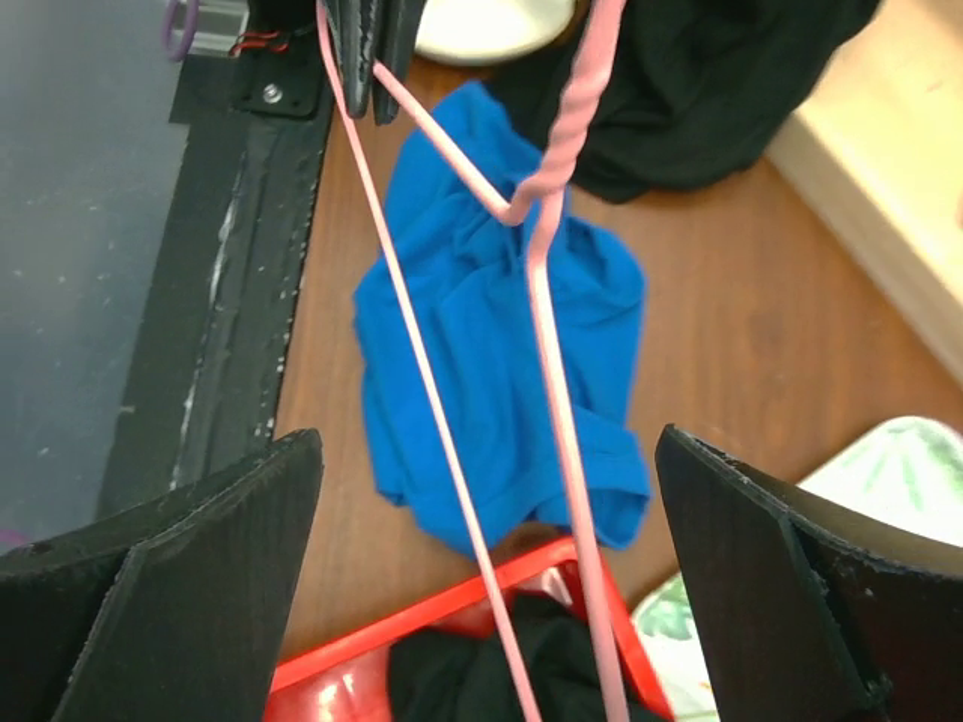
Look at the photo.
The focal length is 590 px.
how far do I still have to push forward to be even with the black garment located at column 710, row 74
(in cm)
39
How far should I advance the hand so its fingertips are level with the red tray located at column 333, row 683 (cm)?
1
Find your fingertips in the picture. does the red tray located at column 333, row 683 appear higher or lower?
lower
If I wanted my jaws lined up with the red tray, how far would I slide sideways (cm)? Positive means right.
-11
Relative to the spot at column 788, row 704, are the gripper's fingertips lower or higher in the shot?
higher
